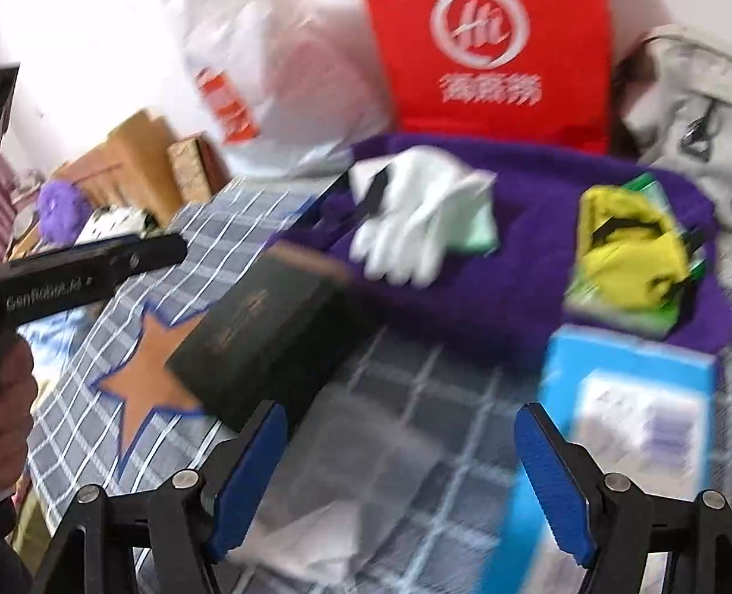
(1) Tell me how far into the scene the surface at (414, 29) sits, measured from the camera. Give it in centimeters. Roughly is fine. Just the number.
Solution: 28
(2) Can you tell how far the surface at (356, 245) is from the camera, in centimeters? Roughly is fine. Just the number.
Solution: 29
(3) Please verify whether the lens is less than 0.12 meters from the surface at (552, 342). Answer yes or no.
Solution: no
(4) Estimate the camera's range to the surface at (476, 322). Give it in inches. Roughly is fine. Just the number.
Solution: 8
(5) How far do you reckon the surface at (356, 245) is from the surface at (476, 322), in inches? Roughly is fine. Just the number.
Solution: 5
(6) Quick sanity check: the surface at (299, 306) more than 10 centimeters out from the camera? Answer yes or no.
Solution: yes
